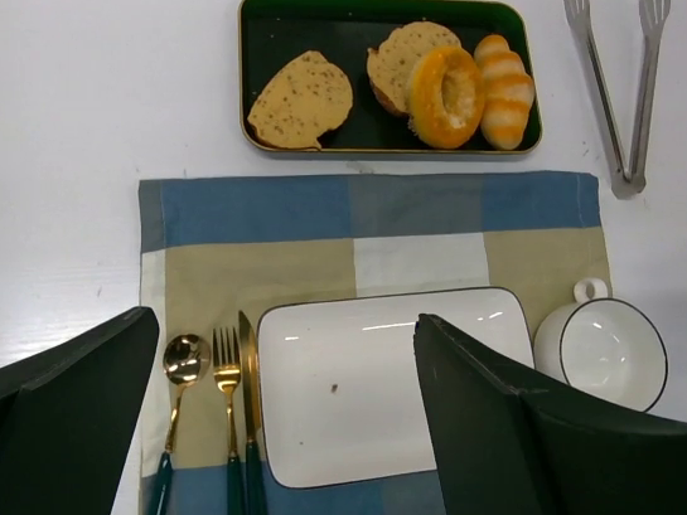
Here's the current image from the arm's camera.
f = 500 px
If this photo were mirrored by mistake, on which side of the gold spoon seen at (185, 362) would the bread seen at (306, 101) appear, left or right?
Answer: left
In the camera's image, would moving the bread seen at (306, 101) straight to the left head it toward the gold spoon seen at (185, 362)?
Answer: yes
